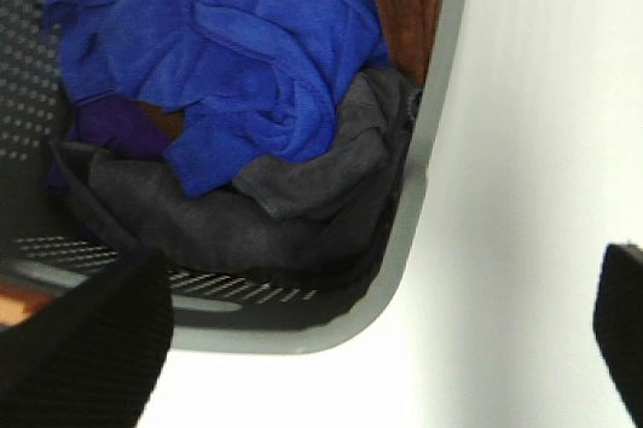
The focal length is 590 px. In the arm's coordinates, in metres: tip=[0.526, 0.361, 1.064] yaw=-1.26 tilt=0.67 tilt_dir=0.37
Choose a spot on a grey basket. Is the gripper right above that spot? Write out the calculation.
Grey basket: pixel (224, 312)
Spot straight below the gripper: (392, 312)
Offset right in the image ~ -0.076 m
Offset up in the image ~ -0.003 m
Image right, in the arm's axes = (cos(yaw), sin(yaw)) = (cos(-1.26), sin(-1.26)) = (0.306, -0.952)
Image up, in the arm's axes = (-sin(yaw), cos(yaw)) = (0.952, 0.306)
Move = offset right * image right + offset up * image up = -0.076 * (0.306, -0.952) + (-0.003) * (0.952, 0.306) = (-0.026, 0.071) m
Target = tip + move = (0.526, 0.361) + (-0.026, 0.071) = (0.500, 0.432) m
Length of the move = sqrt((-0.026)**2 + 0.071**2) = 0.076 m
Lined up (within 0.02 m)? 0.076 >= 0.02, so no
